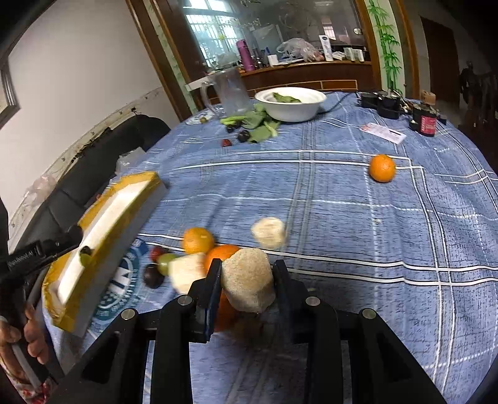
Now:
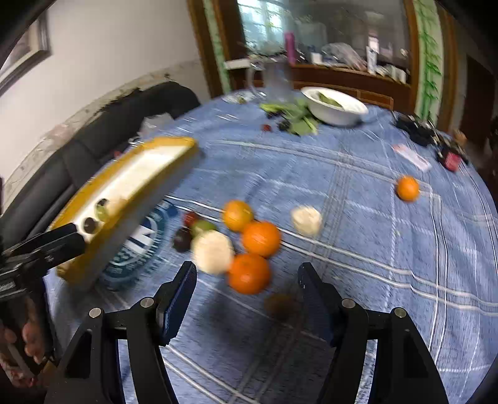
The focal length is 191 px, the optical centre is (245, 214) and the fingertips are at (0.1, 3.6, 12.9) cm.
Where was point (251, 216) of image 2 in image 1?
[212, 240]
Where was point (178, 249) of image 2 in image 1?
[149, 285]
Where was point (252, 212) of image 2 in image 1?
[213, 235]
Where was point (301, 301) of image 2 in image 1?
[274, 322]
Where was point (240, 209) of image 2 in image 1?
[197, 236]
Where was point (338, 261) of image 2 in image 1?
[310, 270]
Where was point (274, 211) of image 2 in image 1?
[237, 229]
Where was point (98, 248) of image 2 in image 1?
[84, 293]
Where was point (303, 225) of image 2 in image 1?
[265, 238]
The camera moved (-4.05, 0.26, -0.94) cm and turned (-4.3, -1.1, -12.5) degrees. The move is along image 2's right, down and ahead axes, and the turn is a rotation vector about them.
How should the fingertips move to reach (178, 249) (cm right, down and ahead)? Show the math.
Same point in image 1: (149, 285)
Lens distortion: too large to triangulate
Depth ≈ 19.0 cm
Right of the camera ≈ -7.1 cm
Down from the camera ≈ 3.7 cm
From the fingertips = (right, down, depth) − fingertips = (-7.1, 3.7, 19.0) − (0.1, 3.6, 12.9) = (-7.2, 0.1, 6.1) cm
Is that point where the fingertips would close? no
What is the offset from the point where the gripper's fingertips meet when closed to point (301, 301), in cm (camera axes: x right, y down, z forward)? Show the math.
Same point in image 1: (274, 322)
Lens distortion: too large to triangulate
Depth ≈ 14.4 cm
Right of the camera ≈ 4.7 cm
Down from the camera ≈ 7.3 cm
From the fingertips = (right, down, depth) − fingertips = (4.7, 7.3, 14.4) − (0.1, 3.6, 12.9) = (4.6, 3.7, 1.5) cm
Is that point where the fingertips would close? no
